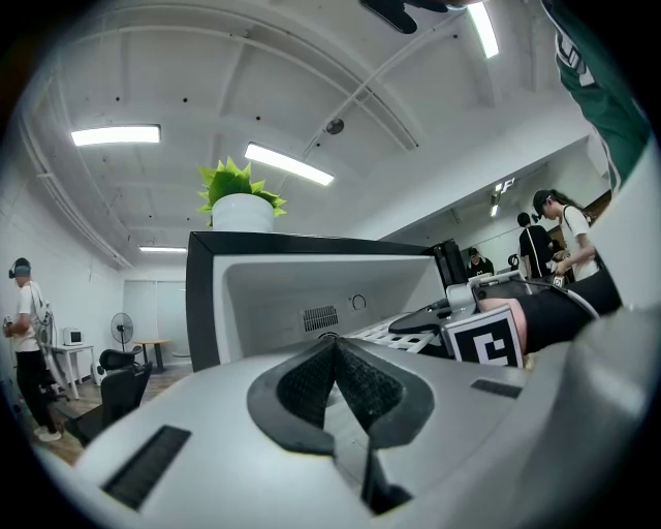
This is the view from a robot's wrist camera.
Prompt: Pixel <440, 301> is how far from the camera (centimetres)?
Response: 19 cm

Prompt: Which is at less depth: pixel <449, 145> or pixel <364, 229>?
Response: pixel <449, 145>

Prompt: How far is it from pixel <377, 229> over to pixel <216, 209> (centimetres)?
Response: 312 cm

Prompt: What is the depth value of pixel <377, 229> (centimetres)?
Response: 305 cm

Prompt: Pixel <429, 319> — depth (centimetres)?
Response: 18 cm

